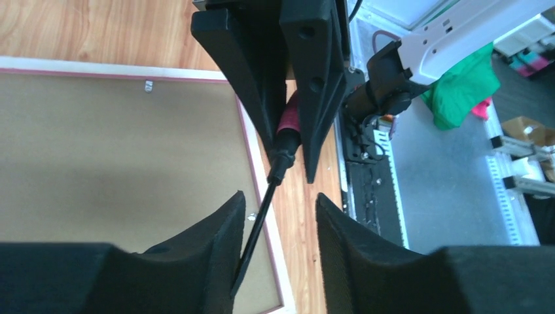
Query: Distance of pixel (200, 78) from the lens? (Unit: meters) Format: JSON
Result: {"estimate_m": 0.384}
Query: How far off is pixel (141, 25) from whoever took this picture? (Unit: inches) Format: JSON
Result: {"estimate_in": 15.2}
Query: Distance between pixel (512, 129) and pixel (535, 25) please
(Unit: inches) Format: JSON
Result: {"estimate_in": 56.5}
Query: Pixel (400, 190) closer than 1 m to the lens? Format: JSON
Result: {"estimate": true}
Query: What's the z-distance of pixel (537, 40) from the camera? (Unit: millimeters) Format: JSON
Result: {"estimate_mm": 2905}
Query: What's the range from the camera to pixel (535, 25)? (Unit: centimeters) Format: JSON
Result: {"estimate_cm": 280.9}
